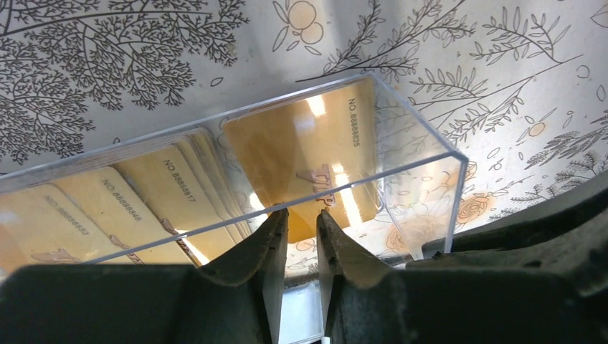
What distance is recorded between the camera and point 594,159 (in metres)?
0.20

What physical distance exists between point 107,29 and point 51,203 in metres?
0.08

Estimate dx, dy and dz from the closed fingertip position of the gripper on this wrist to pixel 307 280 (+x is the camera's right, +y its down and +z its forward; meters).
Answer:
(0.004, 0.059, 0.077)

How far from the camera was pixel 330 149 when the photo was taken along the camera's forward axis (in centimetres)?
14.3

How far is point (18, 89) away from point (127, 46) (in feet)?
0.14

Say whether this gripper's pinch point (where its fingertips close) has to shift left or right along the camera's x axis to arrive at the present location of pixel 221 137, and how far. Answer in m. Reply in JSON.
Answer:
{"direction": "left", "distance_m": 0.034}

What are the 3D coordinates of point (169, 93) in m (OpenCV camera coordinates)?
(-0.053, -0.032, 0.119)

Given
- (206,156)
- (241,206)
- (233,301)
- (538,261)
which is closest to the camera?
(233,301)

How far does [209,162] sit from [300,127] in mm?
43

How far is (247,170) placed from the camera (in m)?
0.14

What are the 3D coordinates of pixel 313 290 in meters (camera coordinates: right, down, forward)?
(0.006, 0.085, 0.227)

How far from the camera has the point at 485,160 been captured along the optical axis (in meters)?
0.18

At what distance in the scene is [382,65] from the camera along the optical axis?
13.0 cm

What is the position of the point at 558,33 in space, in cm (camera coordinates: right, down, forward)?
(11.3, -6.4, 13.6)

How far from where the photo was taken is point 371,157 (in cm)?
15.3

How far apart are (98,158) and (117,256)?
50 mm

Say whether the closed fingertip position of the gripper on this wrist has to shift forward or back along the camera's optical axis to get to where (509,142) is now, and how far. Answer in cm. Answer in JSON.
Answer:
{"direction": "forward", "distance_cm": 2.6}

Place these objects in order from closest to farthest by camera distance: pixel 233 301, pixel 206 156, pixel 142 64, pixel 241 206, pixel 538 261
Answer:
pixel 233 301
pixel 538 261
pixel 142 64
pixel 206 156
pixel 241 206

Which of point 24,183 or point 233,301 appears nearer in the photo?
point 233,301

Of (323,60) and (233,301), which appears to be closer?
(233,301)

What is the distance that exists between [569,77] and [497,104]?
3.8cm

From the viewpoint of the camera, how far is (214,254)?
168mm

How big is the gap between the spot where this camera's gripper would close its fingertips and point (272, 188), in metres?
0.02

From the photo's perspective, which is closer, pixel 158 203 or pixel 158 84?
pixel 158 84

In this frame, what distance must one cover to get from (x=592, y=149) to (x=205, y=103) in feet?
0.77

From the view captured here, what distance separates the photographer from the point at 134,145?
12.8cm

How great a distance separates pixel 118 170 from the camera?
0.13m
